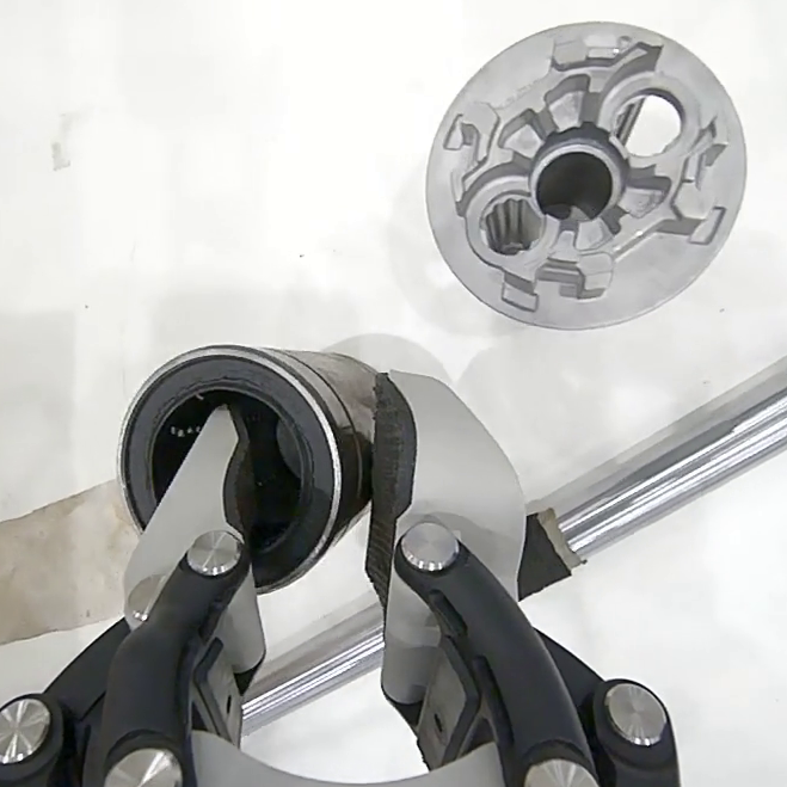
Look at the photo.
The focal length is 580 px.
Give your best guess for how wide the round metal hub at x=561, y=211 is. Answer in millimetres. A rough figure will do. Use a full sentence.
The real-world width of the round metal hub at x=561, y=211 is close to 55mm.

Camera-to-round metal hub at x=561, y=211 range in millimetres? A rough figure will do. Use a full sentence.
The round metal hub at x=561, y=211 appears at a camera distance of 101mm.

